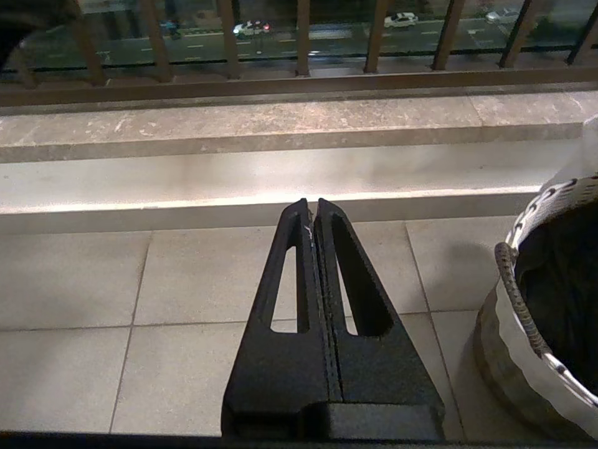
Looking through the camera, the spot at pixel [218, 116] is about 29.5 inches away.
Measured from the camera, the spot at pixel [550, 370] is 17.4 inches away.
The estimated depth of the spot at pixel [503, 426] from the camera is 26.5 inches.
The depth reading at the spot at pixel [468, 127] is 29.6 inches.
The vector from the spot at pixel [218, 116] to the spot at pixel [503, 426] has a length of 28.3 inches.
